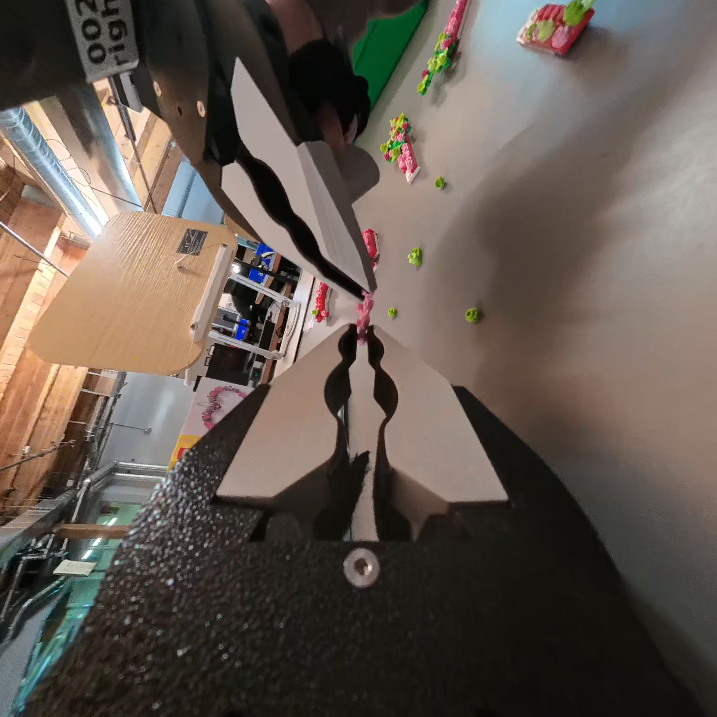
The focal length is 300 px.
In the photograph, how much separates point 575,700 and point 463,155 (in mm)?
263

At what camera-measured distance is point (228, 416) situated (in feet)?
0.276

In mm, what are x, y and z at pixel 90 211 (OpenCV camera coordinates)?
(-3033, -1665, 3400)

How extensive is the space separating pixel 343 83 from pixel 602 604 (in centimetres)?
18.8

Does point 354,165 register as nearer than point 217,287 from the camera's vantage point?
Yes

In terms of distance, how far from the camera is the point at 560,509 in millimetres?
62

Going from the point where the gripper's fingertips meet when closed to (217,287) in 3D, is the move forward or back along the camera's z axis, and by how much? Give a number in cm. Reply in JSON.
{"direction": "forward", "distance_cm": 38.7}

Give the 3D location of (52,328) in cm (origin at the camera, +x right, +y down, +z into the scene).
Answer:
(-46.4, -4.6, 45.7)

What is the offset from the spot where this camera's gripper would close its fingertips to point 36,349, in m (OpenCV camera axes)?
(-0.468, 0.002, 0.285)

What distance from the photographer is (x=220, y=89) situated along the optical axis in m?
0.132

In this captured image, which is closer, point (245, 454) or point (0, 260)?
point (245, 454)

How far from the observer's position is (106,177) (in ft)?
11.538

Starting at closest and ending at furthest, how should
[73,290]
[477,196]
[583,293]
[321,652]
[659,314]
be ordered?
[321,652] < [659,314] < [583,293] < [477,196] < [73,290]

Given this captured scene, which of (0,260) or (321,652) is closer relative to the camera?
(321,652)

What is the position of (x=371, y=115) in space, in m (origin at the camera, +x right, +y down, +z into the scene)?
(0.022, -0.408, 0.505)

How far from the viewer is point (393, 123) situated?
13.29 inches

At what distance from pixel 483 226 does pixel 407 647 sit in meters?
0.190

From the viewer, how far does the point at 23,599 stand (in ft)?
15.747

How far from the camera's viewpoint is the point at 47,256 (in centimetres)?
361.0

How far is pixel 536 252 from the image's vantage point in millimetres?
138

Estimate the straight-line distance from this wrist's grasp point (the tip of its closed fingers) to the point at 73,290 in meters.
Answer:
0.585

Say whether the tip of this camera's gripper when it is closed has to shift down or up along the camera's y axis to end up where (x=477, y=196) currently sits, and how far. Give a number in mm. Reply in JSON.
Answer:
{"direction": "up", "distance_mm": 86}

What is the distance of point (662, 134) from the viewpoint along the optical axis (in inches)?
4.10

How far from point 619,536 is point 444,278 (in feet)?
0.503

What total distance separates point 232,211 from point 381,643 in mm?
194

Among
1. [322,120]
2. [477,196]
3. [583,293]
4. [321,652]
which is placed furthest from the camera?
[477,196]

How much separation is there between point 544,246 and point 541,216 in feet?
0.057
